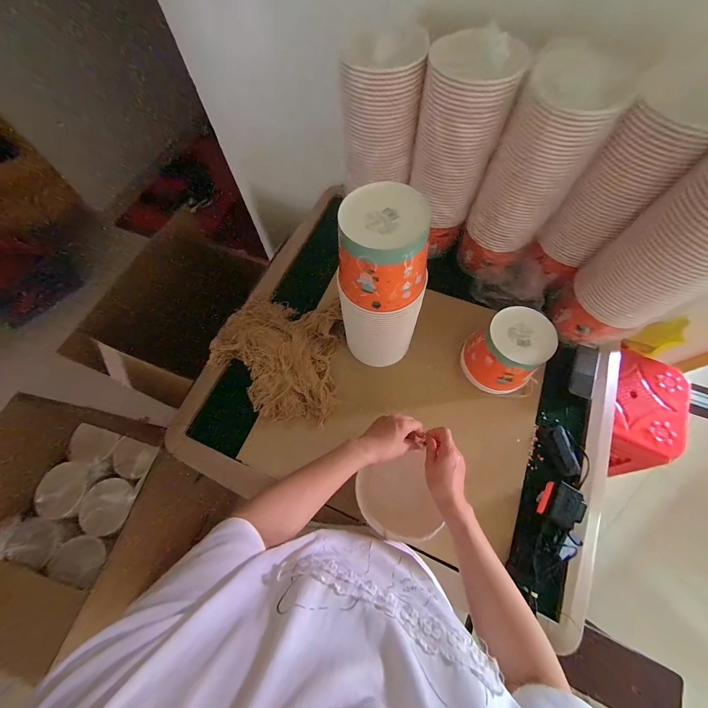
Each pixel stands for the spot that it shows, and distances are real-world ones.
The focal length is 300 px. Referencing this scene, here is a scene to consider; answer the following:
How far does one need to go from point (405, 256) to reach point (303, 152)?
106.4 cm

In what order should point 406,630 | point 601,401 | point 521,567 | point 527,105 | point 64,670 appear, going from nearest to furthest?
point 64,670 → point 406,630 → point 527,105 → point 521,567 → point 601,401

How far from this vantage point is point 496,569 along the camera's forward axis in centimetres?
39.5

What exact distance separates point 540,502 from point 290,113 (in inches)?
55.24

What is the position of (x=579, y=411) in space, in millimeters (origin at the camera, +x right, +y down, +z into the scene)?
(509, 130, 671)

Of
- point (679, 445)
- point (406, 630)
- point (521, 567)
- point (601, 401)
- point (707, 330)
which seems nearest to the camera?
point (406, 630)

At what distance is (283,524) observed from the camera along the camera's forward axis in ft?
1.404

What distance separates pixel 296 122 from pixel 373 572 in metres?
1.374

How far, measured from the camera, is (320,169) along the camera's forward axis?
1263 mm

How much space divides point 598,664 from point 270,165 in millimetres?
1966

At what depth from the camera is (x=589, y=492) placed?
2.080ft

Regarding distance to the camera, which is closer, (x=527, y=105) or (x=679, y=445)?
(x=527, y=105)

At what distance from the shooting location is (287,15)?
89.4 centimetres

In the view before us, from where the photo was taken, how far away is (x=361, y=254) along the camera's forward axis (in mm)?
407

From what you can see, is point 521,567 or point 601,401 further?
point 601,401

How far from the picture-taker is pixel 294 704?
0.199 m

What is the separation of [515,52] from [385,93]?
0.718 ft

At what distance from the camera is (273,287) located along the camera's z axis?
851 mm

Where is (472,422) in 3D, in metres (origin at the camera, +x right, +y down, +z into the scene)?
(0.287, 0.166, 0.723)

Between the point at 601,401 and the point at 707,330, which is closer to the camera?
the point at 601,401

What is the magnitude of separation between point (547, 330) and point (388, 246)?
0.413 metres

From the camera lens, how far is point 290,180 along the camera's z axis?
123.7cm

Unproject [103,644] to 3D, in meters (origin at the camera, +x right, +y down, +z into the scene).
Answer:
(-0.166, 0.192, 0.198)
